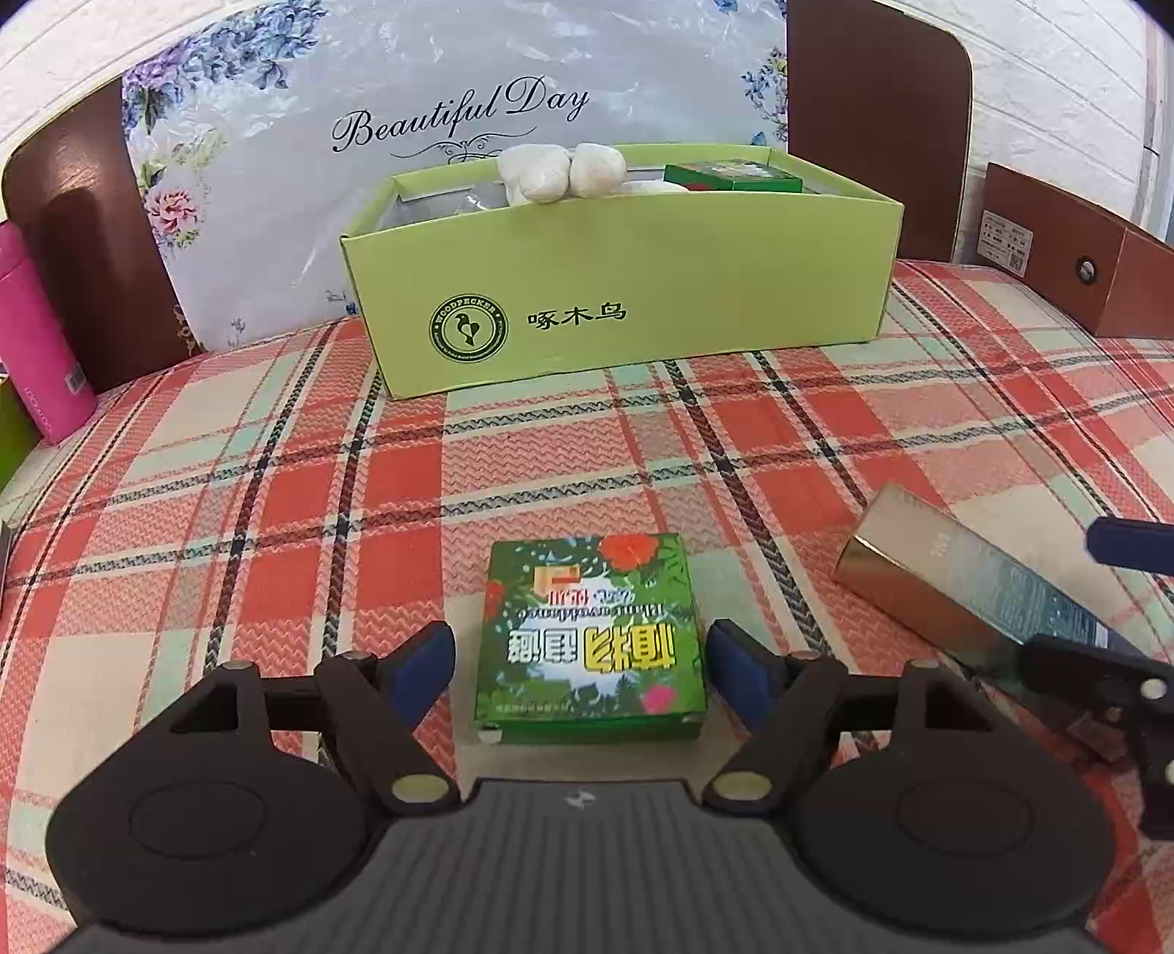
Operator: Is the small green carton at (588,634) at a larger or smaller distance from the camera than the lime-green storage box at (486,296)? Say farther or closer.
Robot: closer
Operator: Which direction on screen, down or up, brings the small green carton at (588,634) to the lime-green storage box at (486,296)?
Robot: up
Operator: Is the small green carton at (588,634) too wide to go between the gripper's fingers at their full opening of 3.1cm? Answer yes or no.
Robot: yes
